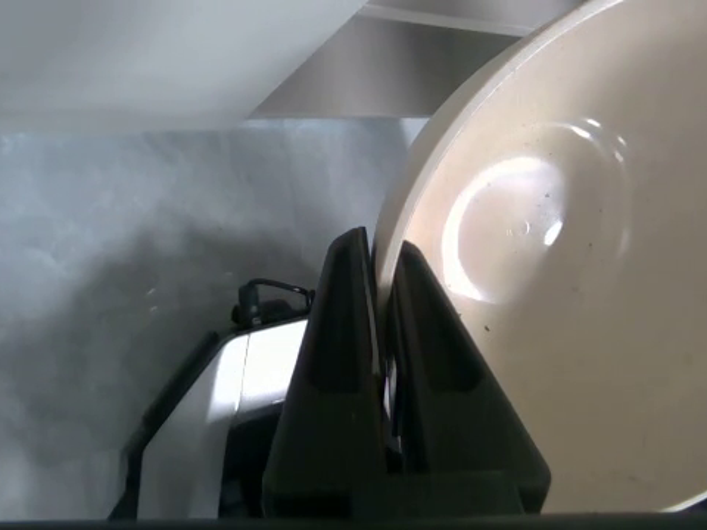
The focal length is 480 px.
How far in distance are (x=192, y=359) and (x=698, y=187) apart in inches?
19.18

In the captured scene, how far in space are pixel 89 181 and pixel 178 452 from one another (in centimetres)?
39.7

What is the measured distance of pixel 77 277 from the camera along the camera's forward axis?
64.5 centimetres

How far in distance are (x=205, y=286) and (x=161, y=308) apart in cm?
7.3

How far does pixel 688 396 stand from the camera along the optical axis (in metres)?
0.147

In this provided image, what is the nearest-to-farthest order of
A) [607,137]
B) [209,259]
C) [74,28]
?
[607,137] < [74,28] < [209,259]

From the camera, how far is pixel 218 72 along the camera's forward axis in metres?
0.402

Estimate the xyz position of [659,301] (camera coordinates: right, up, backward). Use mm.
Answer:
(100, -12, -158)

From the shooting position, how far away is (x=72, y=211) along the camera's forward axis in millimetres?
642

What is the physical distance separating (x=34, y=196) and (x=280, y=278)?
370 millimetres

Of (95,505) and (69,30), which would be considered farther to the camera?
(95,505)

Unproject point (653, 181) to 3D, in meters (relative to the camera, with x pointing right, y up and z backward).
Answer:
(0.094, 0.026, -0.152)

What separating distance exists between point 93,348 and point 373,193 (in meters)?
0.530

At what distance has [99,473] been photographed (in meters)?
0.661

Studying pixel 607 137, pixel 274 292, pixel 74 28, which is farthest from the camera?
pixel 274 292

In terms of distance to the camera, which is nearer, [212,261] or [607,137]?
[607,137]

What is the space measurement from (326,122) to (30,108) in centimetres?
51.5

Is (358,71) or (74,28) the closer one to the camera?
(74,28)

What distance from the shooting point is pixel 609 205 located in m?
0.156

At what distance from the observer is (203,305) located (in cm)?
73.6

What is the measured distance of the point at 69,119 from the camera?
450 mm

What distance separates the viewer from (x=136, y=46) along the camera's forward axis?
0.323 metres

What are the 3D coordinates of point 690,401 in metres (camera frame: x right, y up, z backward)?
(0.102, -0.041, -0.146)
